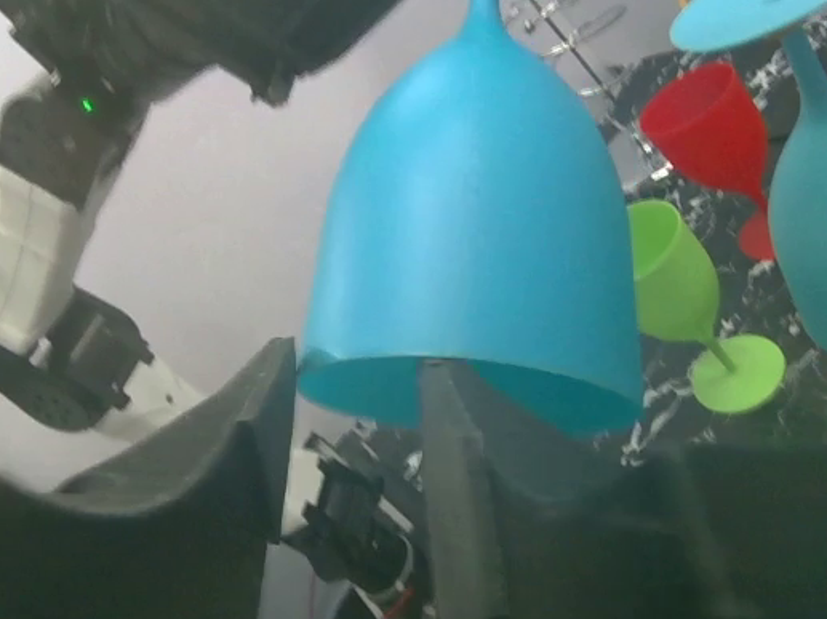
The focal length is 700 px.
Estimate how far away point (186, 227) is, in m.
0.884
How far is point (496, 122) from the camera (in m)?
0.159
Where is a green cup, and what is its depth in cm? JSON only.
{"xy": [739, 368], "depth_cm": 55.9}
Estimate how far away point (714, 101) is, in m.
0.590
